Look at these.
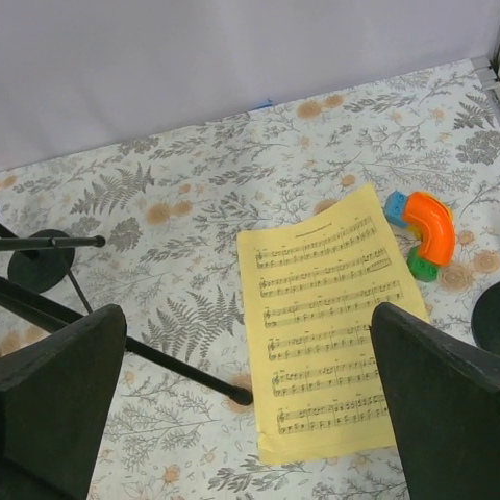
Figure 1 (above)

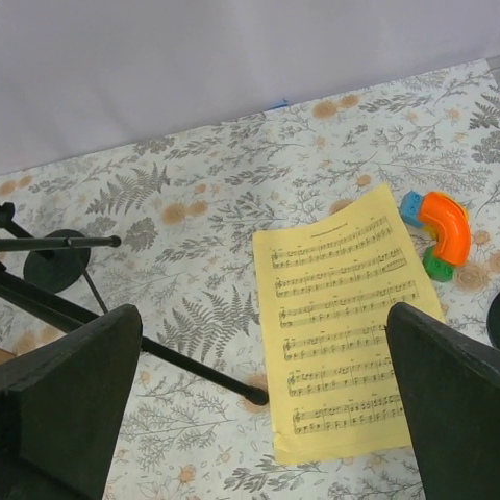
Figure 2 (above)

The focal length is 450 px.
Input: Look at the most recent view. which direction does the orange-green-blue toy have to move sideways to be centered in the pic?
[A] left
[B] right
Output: A
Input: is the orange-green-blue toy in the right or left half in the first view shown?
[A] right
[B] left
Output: A
